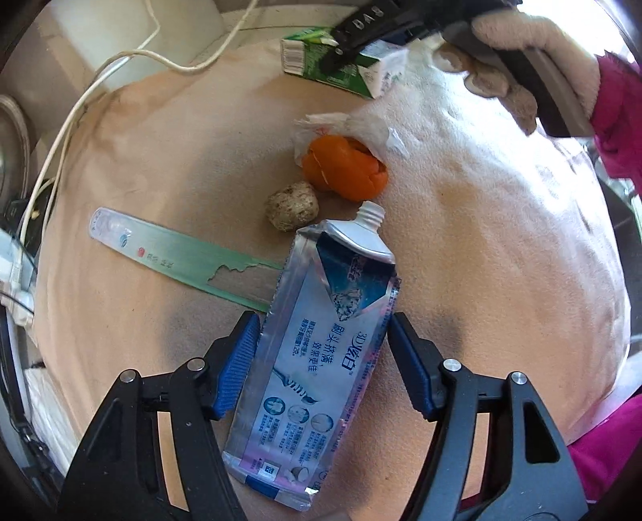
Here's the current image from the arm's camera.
Where in the image can you see the flattened silver-and-blue toothpaste tube? (321, 353)
Estimate the distance from the camera to the point at (323, 244). 10.4 centimetres
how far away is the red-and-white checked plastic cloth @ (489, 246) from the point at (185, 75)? not in the image
The torn green plastic strip @ (172, 248) and the point at (336, 274): distance? 11.1 centimetres
distance camera the point at (128, 362) 11.5 centimetres
Locate an orange peel with one point. (345, 172)
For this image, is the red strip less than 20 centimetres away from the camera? not visible
